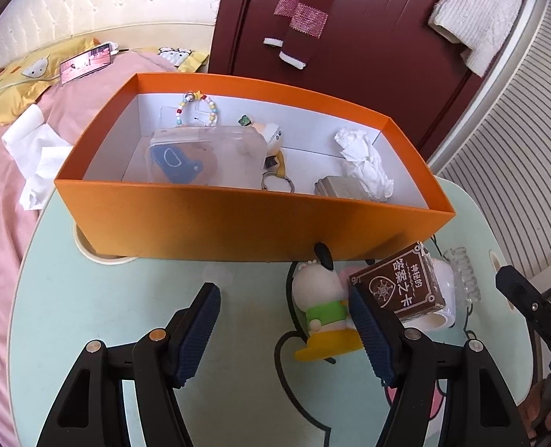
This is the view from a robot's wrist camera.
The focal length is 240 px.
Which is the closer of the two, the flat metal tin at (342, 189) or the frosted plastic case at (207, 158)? frosted plastic case
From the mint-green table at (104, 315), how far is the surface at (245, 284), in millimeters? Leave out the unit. 91
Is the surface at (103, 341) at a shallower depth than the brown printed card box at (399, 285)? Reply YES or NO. YES
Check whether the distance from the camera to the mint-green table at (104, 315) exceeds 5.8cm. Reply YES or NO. YES
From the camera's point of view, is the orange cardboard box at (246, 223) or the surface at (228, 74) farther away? surface at (228, 74)
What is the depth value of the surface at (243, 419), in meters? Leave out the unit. 0.091
